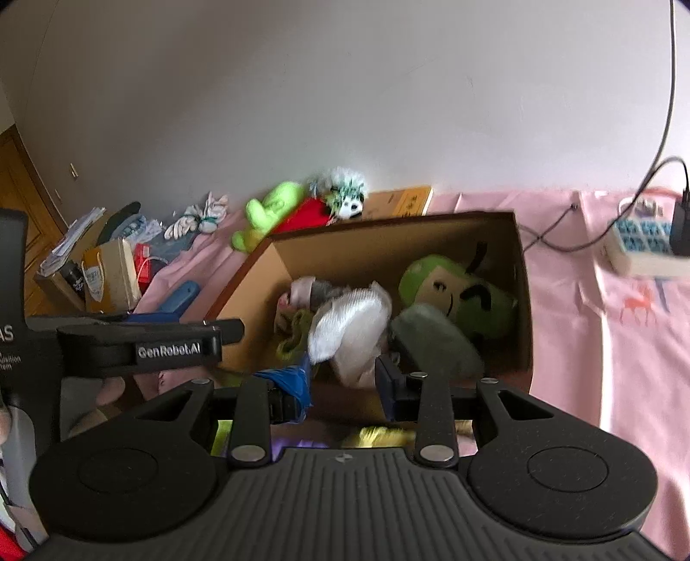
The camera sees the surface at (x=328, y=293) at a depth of 421 mm.
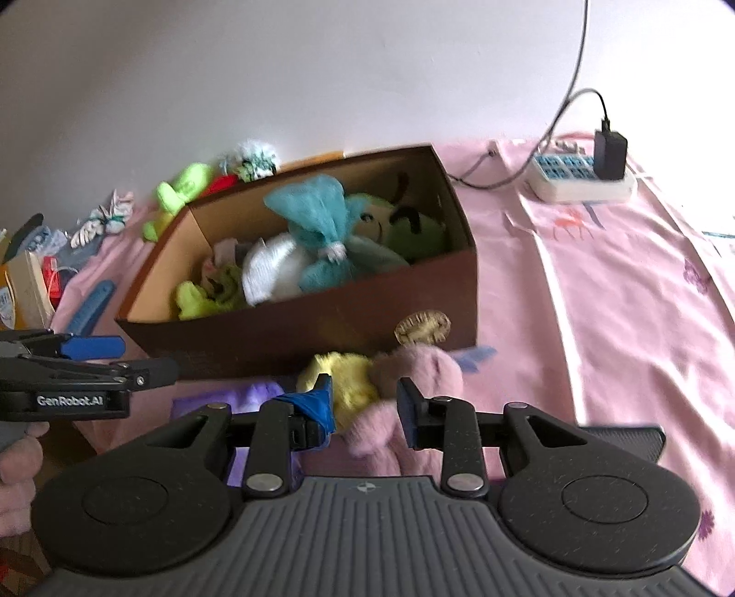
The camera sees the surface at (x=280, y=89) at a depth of 536 mm.
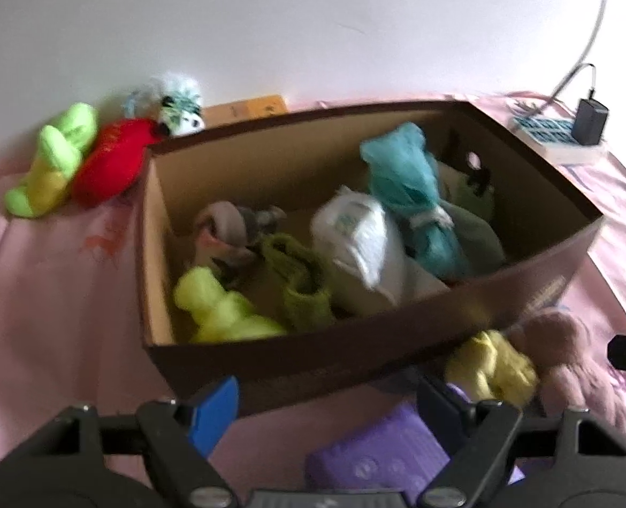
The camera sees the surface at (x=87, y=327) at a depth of 331 mm.
